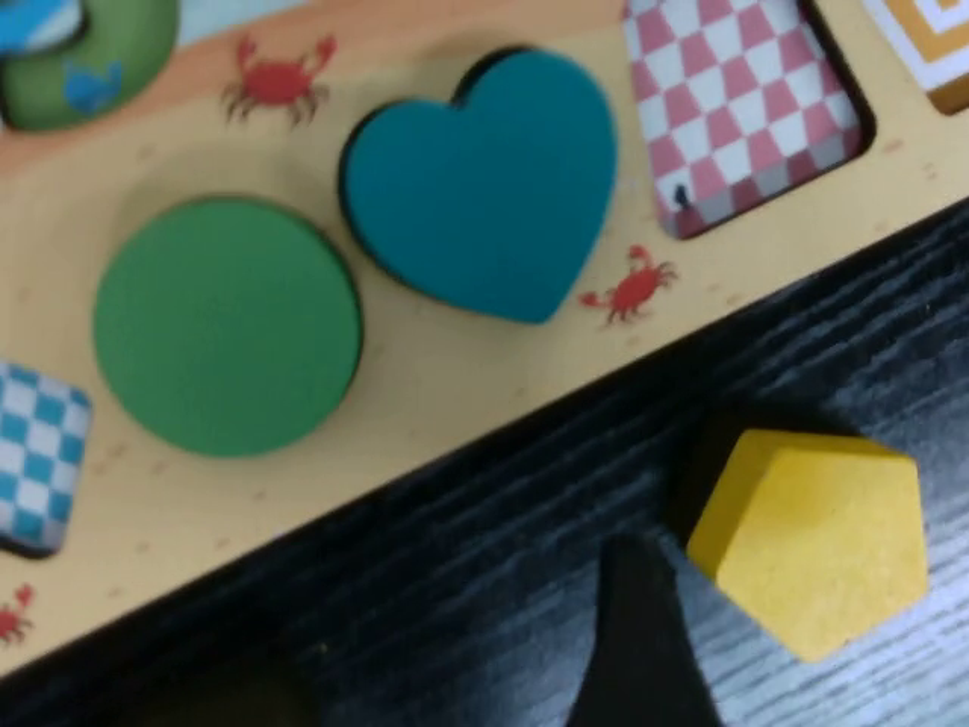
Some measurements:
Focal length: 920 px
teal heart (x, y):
(x=485, y=182)
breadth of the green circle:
0.03 meters
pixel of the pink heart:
No pink heart in this image
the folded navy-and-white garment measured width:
Not in this picture
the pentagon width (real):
0.04 meters
